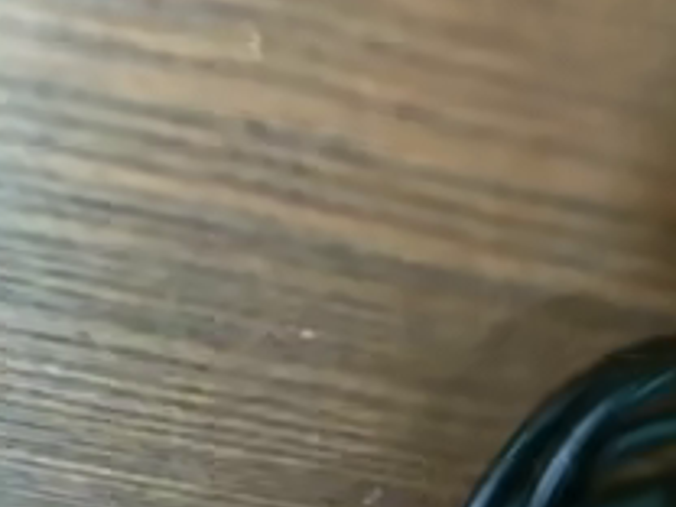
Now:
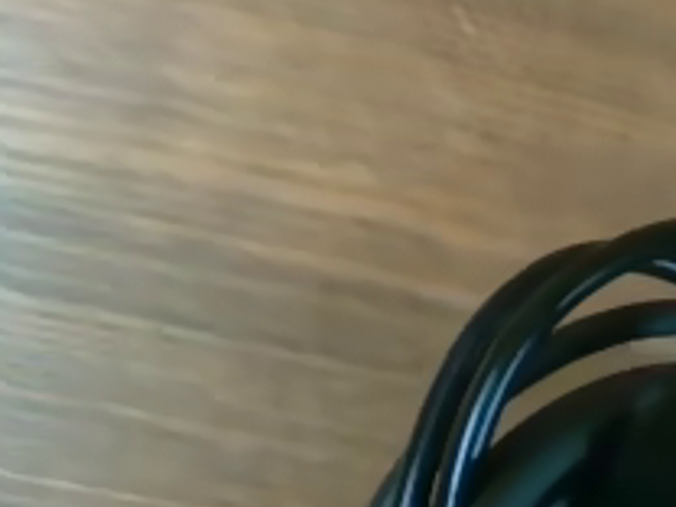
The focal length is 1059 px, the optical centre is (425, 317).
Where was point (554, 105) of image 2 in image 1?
out of view
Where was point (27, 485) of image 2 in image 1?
out of view
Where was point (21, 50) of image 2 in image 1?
out of view
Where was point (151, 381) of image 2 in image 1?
out of view
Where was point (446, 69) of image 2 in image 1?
out of view
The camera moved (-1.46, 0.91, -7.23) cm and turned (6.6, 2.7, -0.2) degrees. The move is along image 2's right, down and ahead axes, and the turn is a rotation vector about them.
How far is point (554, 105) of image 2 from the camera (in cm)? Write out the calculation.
In image 1: out of view, so can't triangulate
Depth ~ 19.1 cm
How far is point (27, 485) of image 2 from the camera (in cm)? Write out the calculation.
In image 1: out of view, so can't triangulate
Depth ~ 18.5 cm
